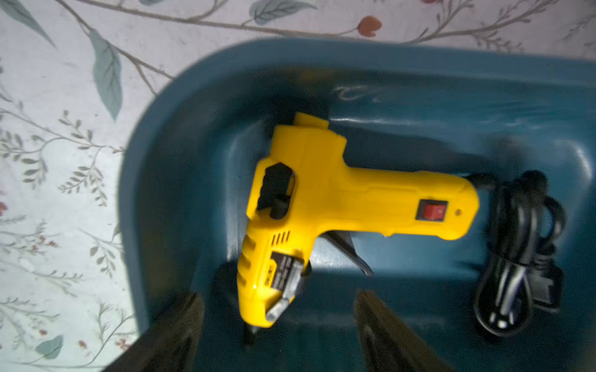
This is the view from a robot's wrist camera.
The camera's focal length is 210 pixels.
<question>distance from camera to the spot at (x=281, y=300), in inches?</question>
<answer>Approx. 4.0 in</answer>
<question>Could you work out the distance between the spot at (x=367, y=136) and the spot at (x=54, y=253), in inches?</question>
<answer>Approx. 8.5 in</answer>
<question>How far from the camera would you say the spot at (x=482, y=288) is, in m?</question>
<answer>Approx. 0.128 m</answer>
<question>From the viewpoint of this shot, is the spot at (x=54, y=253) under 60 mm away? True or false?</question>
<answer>False</answer>
